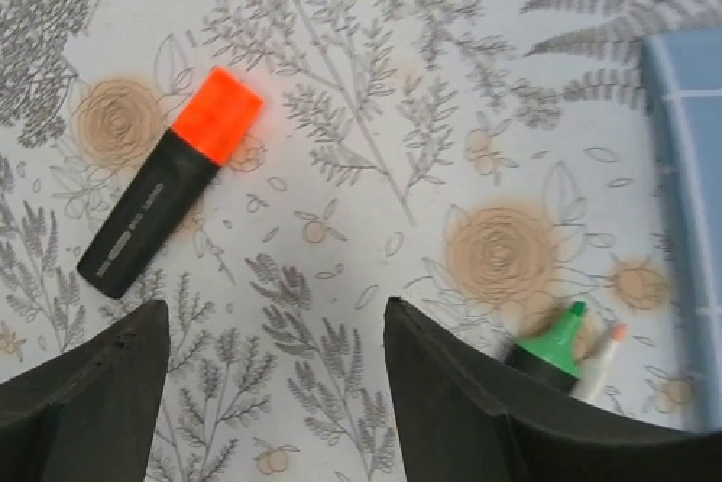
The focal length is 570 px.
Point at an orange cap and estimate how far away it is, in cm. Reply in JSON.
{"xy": [217, 117], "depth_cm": 22.8}
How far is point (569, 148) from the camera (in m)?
0.23
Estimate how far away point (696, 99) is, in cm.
21.4
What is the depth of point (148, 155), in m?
0.25
